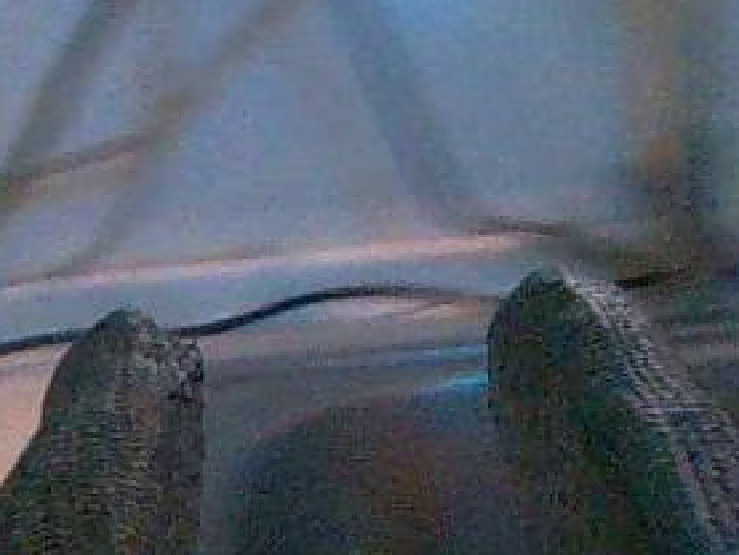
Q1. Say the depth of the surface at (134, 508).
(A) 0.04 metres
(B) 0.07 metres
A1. B

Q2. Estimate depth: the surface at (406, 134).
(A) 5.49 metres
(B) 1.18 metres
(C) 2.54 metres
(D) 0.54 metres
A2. D

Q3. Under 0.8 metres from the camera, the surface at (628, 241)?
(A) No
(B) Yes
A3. B

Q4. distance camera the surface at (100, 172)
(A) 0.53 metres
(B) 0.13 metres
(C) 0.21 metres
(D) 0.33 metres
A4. A

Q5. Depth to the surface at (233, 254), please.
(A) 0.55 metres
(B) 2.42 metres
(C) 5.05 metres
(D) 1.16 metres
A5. A

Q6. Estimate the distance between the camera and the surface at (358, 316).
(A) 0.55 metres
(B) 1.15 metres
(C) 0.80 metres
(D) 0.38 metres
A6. A

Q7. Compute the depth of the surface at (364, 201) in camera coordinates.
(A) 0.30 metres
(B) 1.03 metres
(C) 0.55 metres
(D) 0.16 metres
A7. C

